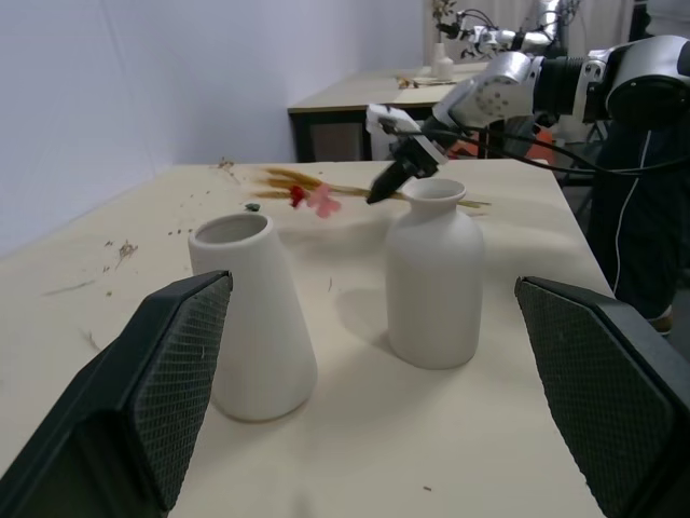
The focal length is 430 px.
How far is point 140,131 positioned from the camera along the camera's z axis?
794 millimetres

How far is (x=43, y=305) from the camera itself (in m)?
0.46

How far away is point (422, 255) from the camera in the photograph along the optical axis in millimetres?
293

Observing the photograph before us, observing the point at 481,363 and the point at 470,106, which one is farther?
the point at 470,106

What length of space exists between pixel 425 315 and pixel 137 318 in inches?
9.99

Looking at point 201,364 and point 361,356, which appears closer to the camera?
point 201,364

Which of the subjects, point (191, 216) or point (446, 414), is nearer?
point (446, 414)

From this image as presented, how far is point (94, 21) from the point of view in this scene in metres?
0.69

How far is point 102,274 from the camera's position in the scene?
51.5 cm

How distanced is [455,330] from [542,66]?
0.28 m

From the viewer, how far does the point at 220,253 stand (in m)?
0.24

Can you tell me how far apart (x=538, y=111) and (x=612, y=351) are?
40.8cm

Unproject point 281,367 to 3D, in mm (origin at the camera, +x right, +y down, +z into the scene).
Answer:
(-40, 68, 271)

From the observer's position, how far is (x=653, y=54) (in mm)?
347

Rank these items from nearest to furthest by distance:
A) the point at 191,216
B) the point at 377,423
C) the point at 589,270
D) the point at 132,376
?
the point at 132,376, the point at 377,423, the point at 589,270, the point at 191,216

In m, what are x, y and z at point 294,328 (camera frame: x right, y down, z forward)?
(-0.032, 0.044, 0.272)

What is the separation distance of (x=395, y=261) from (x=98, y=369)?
258 mm

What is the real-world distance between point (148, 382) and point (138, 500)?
0.062 ft

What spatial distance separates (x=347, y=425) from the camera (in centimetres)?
28.4

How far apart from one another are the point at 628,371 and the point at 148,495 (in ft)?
0.25

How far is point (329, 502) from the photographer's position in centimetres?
23.8

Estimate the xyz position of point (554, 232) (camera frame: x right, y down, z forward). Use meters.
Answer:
(0.254, -0.034, 0.513)

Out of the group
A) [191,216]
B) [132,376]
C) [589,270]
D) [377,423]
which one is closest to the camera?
[132,376]
